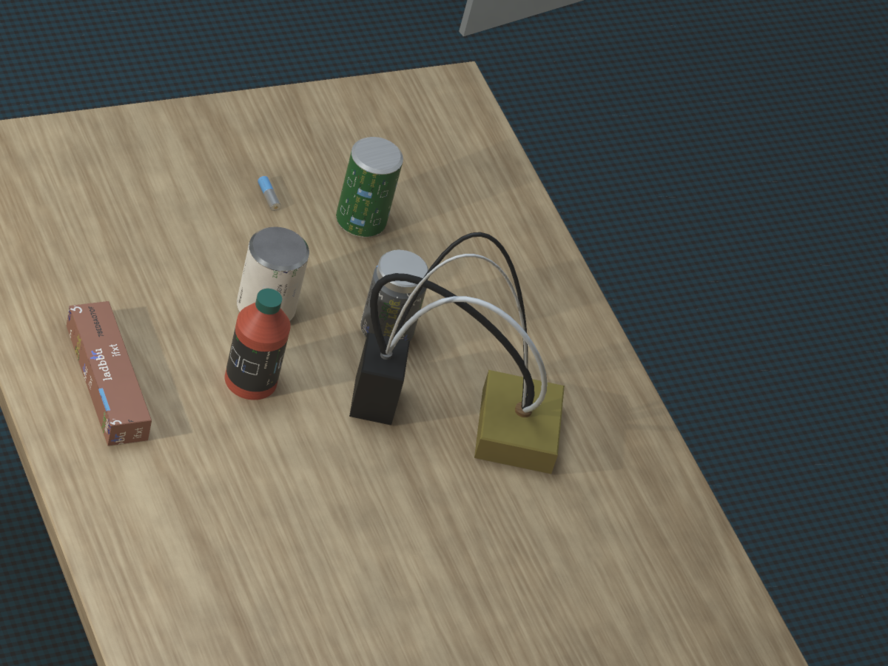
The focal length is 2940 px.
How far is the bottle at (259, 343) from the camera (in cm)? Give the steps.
True size ~ 6.3 cm
Edge pixels: (233, 338), (285, 349)
Size in the image = sqrt((285 - 233)**2 + (349 - 338)**2) = 53 px
Distance = focal length * true size / size in the image = 2940 * 6.3 / 53 = 349.5 cm
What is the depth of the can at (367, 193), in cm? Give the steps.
True size ~ 13.2 cm
Edge pixels: (357, 235), (381, 137)
Size in the image = sqrt((381 - 357)**2 + (235 - 137)**2) = 101 px
Distance = focal length * true size / size in the image = 2940 * 13.2 / 101 = 384.2 cm
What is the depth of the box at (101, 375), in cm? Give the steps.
True size ~ 5.7 cm
Edge pixels: (85, 381), (131, 365)
Size in the image = sqrt((131 - 85)**2 + (381 - 365)**2) = 49 px
Distance = focal length * true size / size in the image = 2940 * 5.7 / 49 = 342.0 cm
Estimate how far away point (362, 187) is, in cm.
369.2
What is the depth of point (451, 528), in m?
3.46
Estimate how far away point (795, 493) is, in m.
4.52
